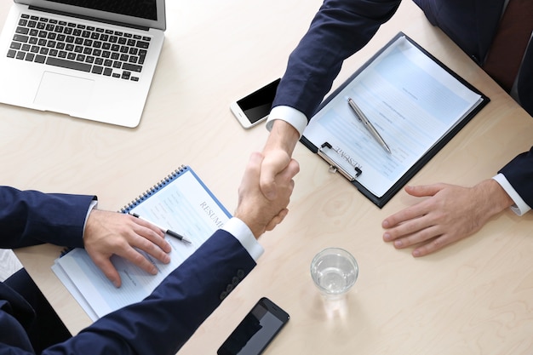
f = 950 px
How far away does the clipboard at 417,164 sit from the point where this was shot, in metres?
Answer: Estimated at 1.672 m.
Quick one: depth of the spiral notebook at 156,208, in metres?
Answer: Approximately 1.635 m.
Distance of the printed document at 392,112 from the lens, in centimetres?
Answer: Its depth is about 171.2 cm.
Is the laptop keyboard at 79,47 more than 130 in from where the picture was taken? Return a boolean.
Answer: False
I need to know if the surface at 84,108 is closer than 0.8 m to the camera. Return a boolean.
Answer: False
